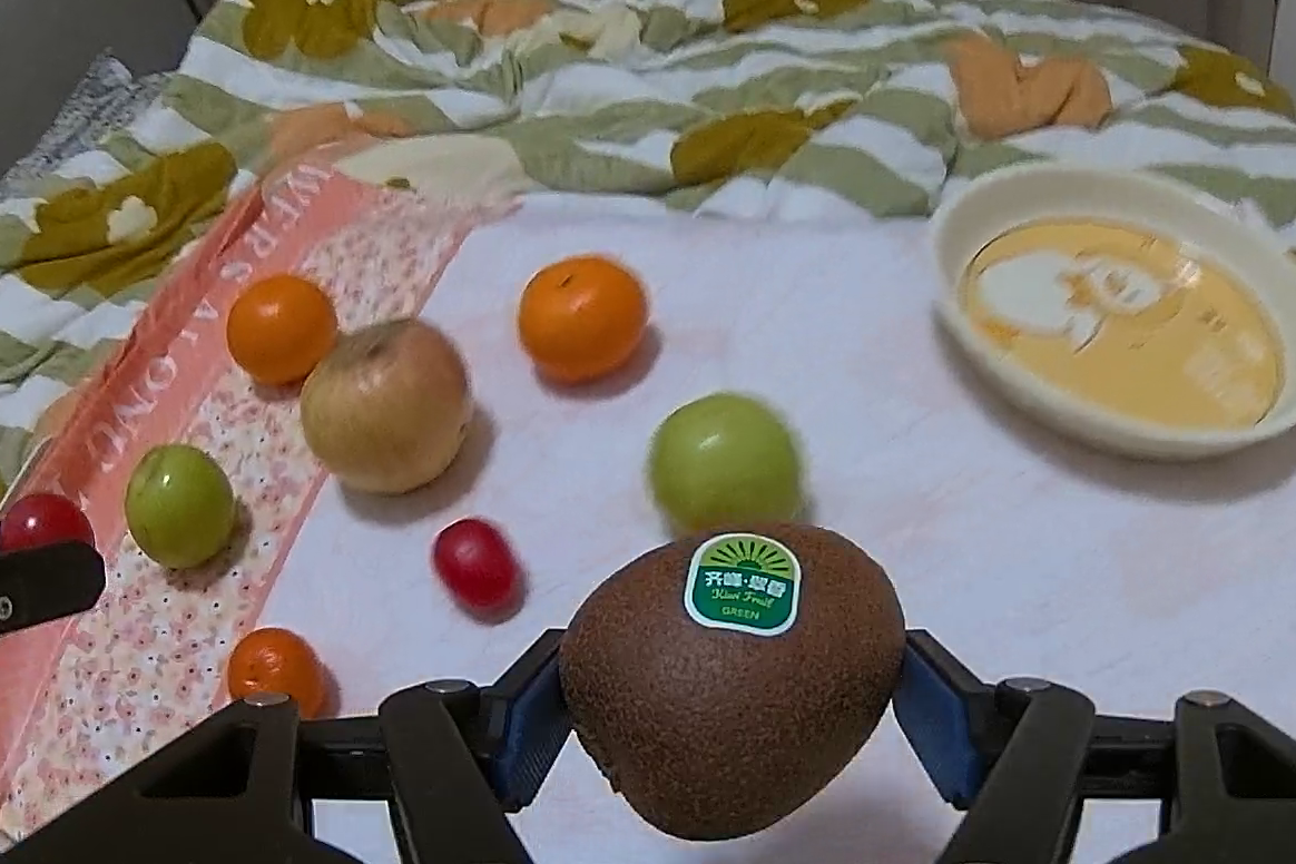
the kiwi width across ... 5.5 cm.
the white cloth depth value ... 28.6 cm.
distance from camera to the kiwi ... 11.3 cm.
